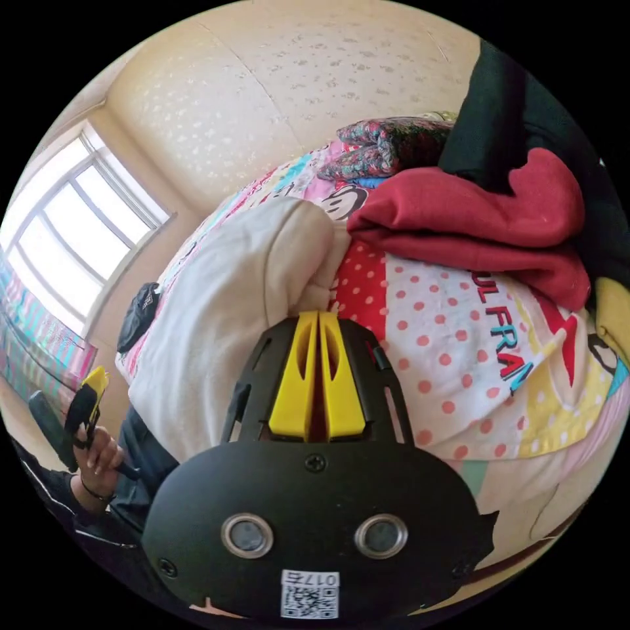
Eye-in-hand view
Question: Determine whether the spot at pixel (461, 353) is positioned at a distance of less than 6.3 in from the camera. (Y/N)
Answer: Y.

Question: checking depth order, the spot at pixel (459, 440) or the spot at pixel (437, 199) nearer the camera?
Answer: The spot at pixel (459, 440).

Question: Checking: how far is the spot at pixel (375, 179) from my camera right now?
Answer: 9.8 in.

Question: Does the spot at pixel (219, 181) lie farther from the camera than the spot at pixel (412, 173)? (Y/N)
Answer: Y.

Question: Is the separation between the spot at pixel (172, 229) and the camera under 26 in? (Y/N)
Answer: N.

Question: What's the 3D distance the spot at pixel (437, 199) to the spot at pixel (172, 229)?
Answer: 79.0 in.

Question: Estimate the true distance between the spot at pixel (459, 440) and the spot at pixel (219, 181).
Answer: 78.3 in.

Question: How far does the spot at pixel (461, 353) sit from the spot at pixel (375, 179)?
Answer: 12.1 in.

